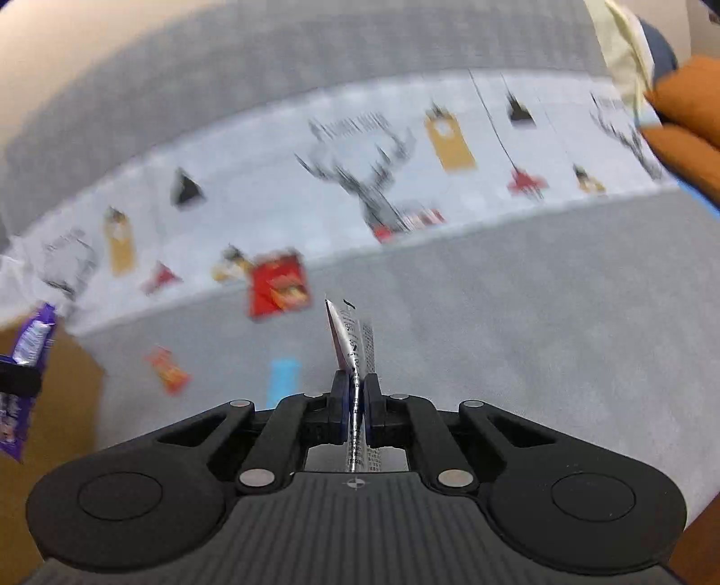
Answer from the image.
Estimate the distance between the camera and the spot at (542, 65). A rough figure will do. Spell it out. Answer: Forty-nine centimetres
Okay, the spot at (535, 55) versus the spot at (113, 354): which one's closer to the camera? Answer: The spot at (113, 354)
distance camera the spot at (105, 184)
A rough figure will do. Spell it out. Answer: Forty-eight centimetres
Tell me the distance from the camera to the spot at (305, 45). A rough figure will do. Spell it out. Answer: Forty-five centimetres
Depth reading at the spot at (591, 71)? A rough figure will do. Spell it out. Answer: Fifty centimetres
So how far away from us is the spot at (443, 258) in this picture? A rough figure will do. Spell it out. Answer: Forty-one centimetres
